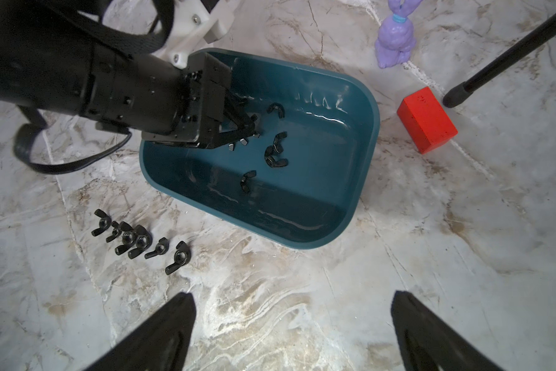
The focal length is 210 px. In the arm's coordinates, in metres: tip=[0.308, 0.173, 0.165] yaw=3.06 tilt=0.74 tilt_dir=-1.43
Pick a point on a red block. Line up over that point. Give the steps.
Red block: pixel (426, 120)
Going straight down, the gripper lands at: (322, 266)
Error right in the picture ~ 0.115 m
Error up in the picture ~ 0.140 m
Picture right, in the arm's axes = (cos(yaw), sin(yaw)) = (cos(3.06), sin(3.06)) = (-0.997, 0.082)
Picture up, in the arm's axes = (-sin(yaw), cos(yaw)) = (-0.082, -0.997)
Move = error right * picture right + error up * picture up = 0.115 * (-0.997, 0.082) + 0.140 * (-0.082, -0.997) = (-0.126, -0.130) m
New position = tip + move = (0.308, 0.173) + (-0.126, -0.130) = (0.182, 0.043) m
Distance to move = sqrt((-0.126)**2 + (-0.130)**2) = 0.181 m
Lined up already (within 0.02 m)? 0.181 >= 0.02, so no
